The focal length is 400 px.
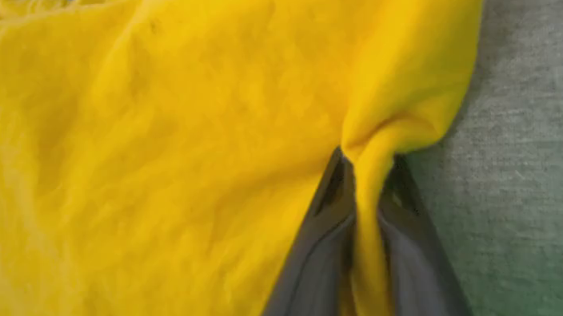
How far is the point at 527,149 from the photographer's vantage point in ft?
0.25

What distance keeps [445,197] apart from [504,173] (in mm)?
15

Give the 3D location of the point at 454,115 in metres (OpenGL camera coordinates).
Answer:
(0.040, 0.010, -0.086)

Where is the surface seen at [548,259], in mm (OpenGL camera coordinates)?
(55, -22, -76)

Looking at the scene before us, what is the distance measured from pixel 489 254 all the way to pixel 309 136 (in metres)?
0.05

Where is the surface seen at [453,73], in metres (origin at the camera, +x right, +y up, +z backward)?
(0.038, 0.019, -0.082)

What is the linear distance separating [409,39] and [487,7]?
0.02 meters

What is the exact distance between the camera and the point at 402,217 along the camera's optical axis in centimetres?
7.5

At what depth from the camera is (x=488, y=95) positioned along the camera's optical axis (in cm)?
8.2

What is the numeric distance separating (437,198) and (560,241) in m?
0.03

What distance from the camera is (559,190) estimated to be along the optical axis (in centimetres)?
7.4

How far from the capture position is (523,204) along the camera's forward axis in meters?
0.08

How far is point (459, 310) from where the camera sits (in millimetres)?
58

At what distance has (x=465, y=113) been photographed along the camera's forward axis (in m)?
0.09

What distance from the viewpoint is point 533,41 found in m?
0.07

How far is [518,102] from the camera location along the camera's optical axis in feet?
0.26

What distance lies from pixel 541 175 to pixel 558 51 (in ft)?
0.09
